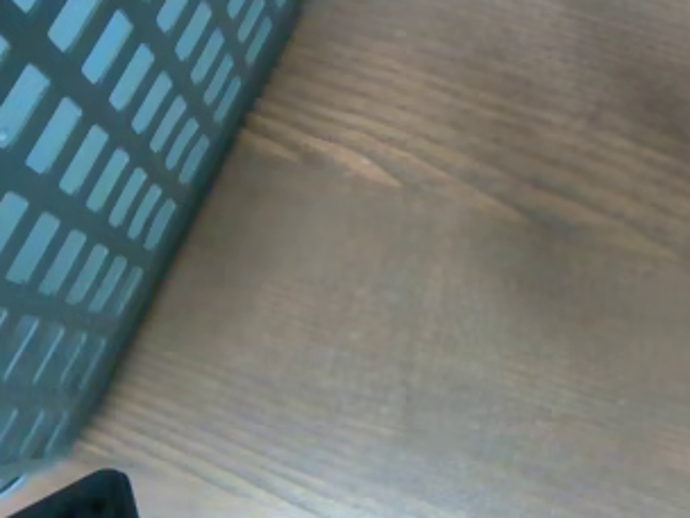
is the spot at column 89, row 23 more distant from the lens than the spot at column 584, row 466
No
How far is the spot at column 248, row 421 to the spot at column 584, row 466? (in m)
About 0.177 m
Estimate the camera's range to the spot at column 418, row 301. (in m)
About 0.404 m
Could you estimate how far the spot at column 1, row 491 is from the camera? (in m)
About 0.366 m
